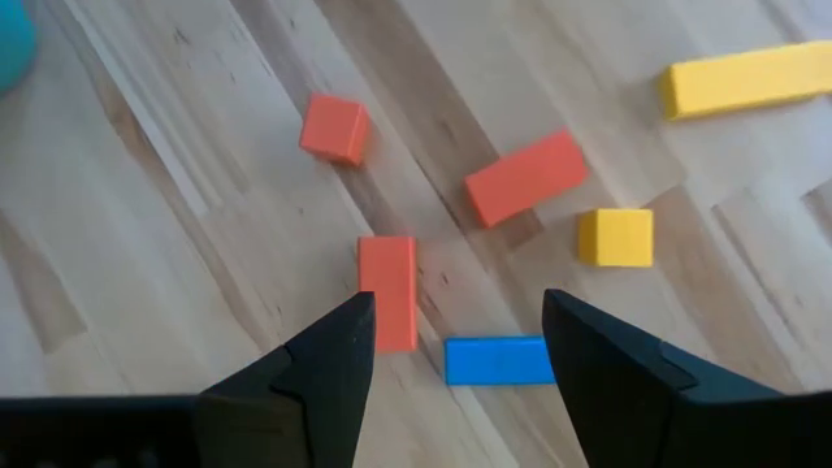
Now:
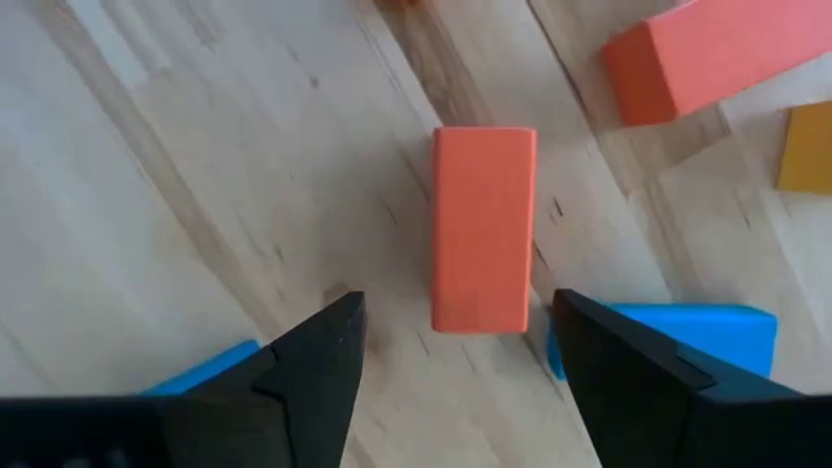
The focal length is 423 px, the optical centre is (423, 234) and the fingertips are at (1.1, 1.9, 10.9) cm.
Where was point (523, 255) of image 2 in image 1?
[408, 307]
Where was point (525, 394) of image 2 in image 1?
[433, 399]
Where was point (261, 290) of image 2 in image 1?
[269, 335]
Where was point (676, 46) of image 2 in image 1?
[482, 190]
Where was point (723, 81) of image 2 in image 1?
[513, 205]
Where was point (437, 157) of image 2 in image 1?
[359, 254]
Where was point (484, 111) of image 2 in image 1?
[397, 223]
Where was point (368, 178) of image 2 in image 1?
[331, 266]
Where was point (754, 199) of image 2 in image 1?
[566, 269]
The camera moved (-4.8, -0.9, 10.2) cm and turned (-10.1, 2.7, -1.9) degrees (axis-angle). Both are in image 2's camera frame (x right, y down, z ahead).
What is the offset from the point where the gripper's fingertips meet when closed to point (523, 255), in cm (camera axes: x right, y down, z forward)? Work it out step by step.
In image 1: (408, 307)
Lens distortion: small
Without the rotation = (408, 307) rotated by (10.1, -2.7, 1.9) degrees = (387, 231)
Parallax in x = 387 - 523 = -136 px
Pixels from centre = 387 - 423 = -36 px
Depth = (focal length · move right - pixels from centre · move ahead) / parallax = (423 · (-4.8) - (-36) · 10.2) / (-136) = (-2030.4 - (-367.2)) / (-136) = -1663.2 / (-136) = 12.2 cm
Right of the camera = (x - centre x) · depth / focal length = (523 - 423) · 12.2 / 423 = 2.9 cm
Down from the camera = (y - centre y) · depth / focal length = (255 - 234) · 12.2 / 423 = 0.6 cm
From the fingertips = (right, down, depth) - fingertips = (2.9, 0.6, 12.2) - (1.1, 1.9, 10.9) = (1.8, -1.3, 1.3) cm
Would the fingertips close on that exact spot? no
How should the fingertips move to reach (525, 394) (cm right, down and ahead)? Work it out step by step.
In image 1: (433, 399)
Lens distortion: small
Without the rotation = (433, 399) rotated by (10.1, -2.7, 1.9) degrees = (409, 318)
Parallax in x = 409 - 525 = -116 px
Pixels from centre = 409 - 423 = -14 px
Depth = (focal length · move right - pixels from centre · move ahead) / parallax = (423 · (-4.8) - (-14) · 10.2) / (-116) = (-2030.4 - (-142.8)) / (-116) = -1887.6 / (-116) = 16.3 cm
Right of the camera = (x - centre x) · depth / focal length = (525 - 423) · 16.3 / 423 = 3.9 cm
Down from the camera = (y - centre y) · depth / focal length = (394 - 234) · 16.3 / 423 = 6.2 cm
From the fingertips = (right, down, depth) - fingertips = (3.9, 6.2, 16.3) - (1.1, 1.9, 10.9) = (2.8, 4.3, 5.4) cm
Would the fingertips close on that exact spot? no
